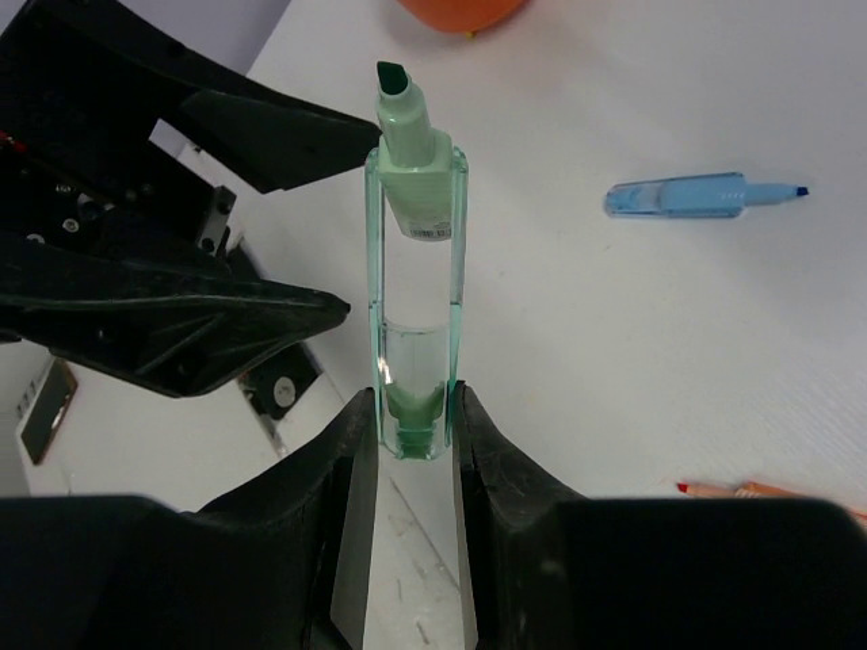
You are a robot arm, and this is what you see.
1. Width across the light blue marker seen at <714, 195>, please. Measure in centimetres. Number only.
2.6
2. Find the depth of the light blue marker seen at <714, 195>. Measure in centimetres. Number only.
32.4
